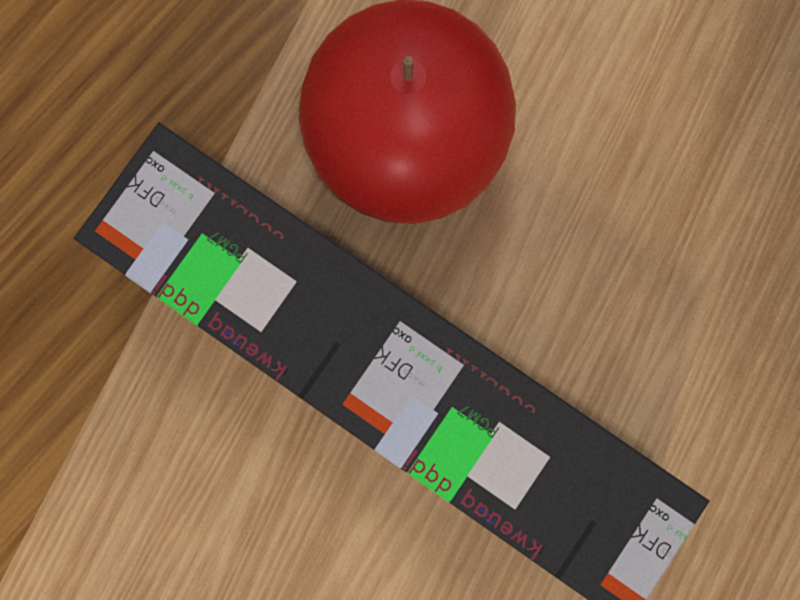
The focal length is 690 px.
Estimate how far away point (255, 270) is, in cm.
20.9
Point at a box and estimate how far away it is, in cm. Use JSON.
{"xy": [392, 371], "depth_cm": 20.7}
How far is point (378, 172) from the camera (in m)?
0.196
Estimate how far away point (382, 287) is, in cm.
20.9
